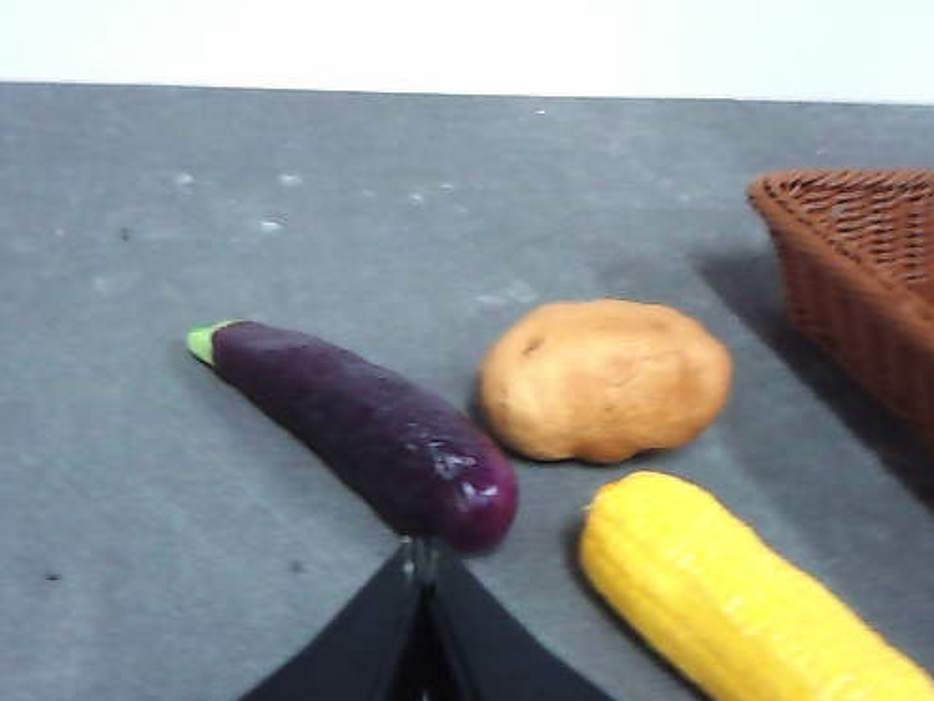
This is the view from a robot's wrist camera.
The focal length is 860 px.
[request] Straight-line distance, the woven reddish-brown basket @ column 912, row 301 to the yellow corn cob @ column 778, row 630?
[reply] 6.9 in
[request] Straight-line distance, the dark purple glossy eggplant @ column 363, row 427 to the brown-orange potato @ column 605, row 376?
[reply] 3.5 in
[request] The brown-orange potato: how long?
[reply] 3.7 in
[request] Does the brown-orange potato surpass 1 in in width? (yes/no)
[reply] Yes
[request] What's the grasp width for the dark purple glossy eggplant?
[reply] 1.6 in
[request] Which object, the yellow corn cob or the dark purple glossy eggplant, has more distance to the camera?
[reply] The dark purple glossy eggplant
